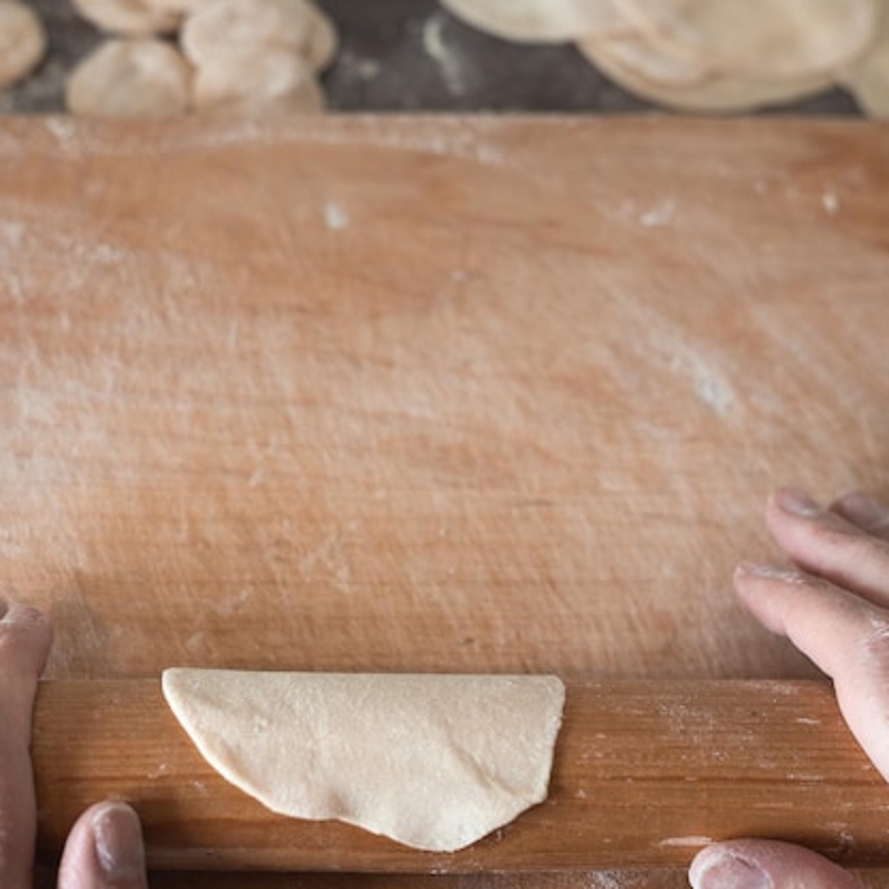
Estimate the distance that separates the flattened dough seen at (380, 745) and the rolling pin seen at (589, 813). Use centimetres. Answer: 5.4 centimetres
Work out how far the flattened dough seen at (380, 745) is from the camera's viewpoint. Use centimetres. Answer: 43.6 centimetres
Estimate depth: the rolling pin seen at (589, 813). Use centimetres. Answer: 43.7 centimetres
Looking at this photo, what's the depth of pixel (367, 391) in centimetres? Answer: 53.5 centimetres
What distance separates pixel (482, 192) from the camera in centimetres? Answer: 57.2 centimetres
In three-dimensional space, how far apart are pixel (482, 192) and pixel (22, 60) in centimetres? Answer: 17.5 centimetres
Please report the distance between the lens and pixel (22, 60). Use centimetres. Answer: 62.0 centimetres
What depth would a depth sensor at the camera report for pixel (418, 273) in centimetres? Answer: 55.6 centimetres
